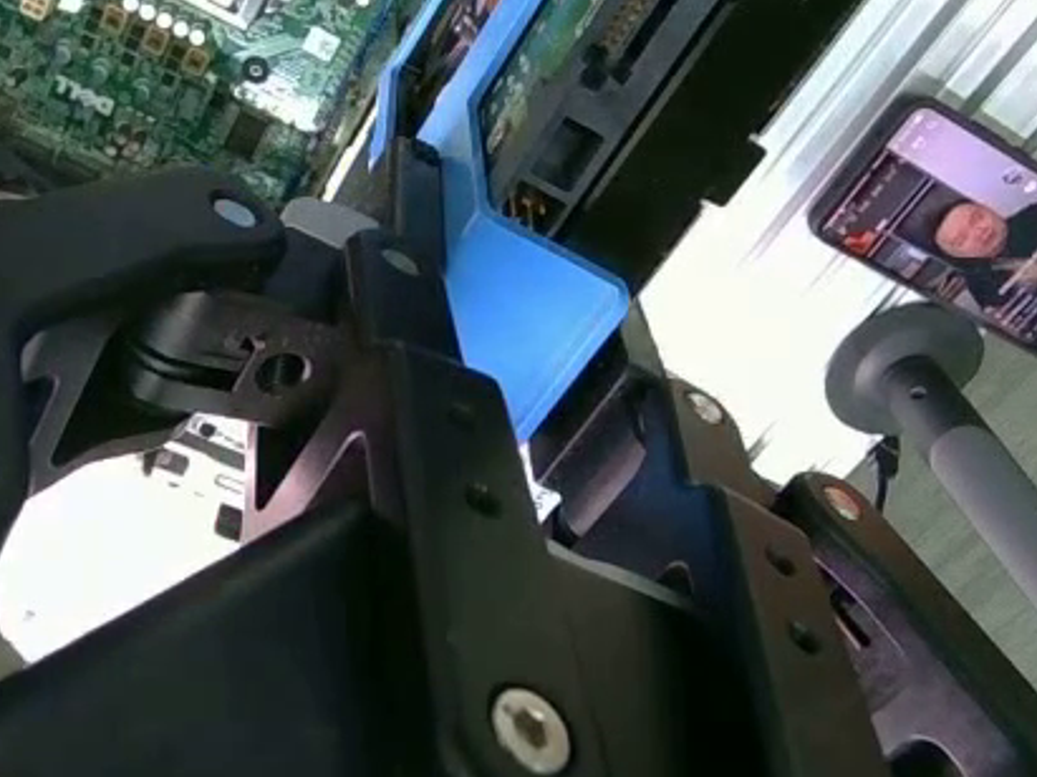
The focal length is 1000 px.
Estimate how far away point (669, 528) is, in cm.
10.8
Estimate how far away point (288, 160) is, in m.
0.45
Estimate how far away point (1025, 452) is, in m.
1.63
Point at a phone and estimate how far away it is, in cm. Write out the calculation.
Location: (934, 203)
Edges: (938, 300), (1029, 155)
Size in pixels = sqrt((1029 - 938)^2 + (300 - 155)^2) = 171 px
Physical size ≈ 8.0 cm
Depth = focal length * physical size / size in pixels = 1000 * 8.0 / 171 = 46.8 cm
